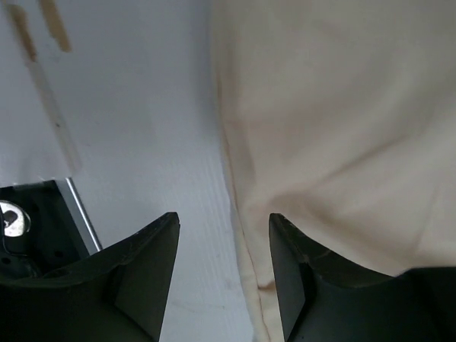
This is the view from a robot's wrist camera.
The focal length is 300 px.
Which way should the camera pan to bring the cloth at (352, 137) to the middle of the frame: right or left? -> right
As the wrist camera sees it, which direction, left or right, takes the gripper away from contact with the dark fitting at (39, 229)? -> right
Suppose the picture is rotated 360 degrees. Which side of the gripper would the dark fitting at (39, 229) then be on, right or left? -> left
